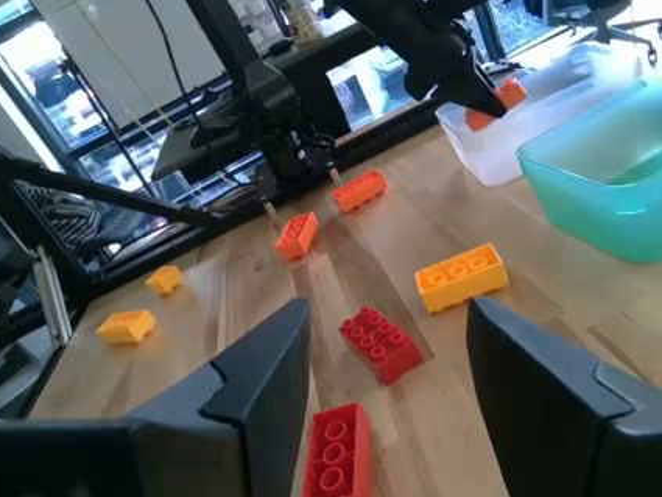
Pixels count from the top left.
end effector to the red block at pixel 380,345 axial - 0.206m
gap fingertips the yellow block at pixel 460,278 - 0.273m
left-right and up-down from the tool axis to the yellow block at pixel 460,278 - right: 0.071m, then down: 0.106m
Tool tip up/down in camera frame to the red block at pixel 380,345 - down
